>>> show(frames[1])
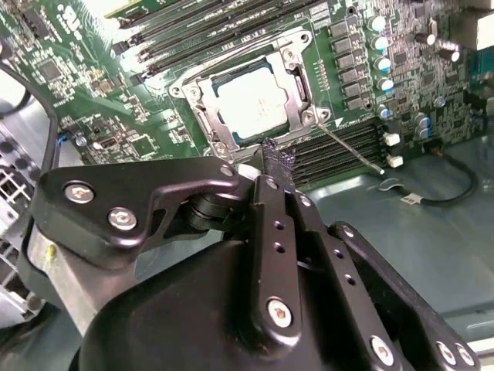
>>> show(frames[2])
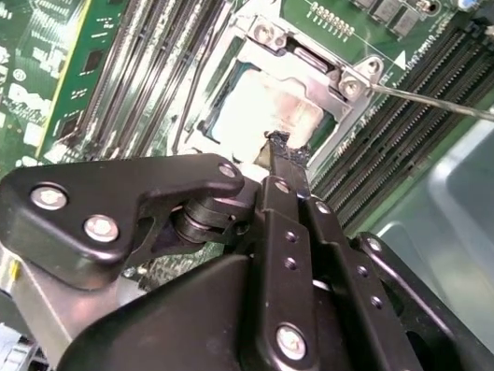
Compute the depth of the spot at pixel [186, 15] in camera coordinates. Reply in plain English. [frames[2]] I'd say 15.6 cm.
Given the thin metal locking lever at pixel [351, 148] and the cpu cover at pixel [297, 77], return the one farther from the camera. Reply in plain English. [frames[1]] The thin metal locking lever lies farther out.
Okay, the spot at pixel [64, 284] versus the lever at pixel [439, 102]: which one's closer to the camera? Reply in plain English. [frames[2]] That's the spot at pixel [64, 284].
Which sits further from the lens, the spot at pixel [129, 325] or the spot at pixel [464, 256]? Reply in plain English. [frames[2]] The spot at pixel [464, 256] lies farther out.
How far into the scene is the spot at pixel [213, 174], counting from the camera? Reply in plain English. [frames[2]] The camera is 10.8 cm from the spot at pixel [213, 174].
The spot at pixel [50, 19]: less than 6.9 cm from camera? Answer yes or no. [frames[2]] no
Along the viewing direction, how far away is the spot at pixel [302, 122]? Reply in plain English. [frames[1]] Close to 22.5 cm.
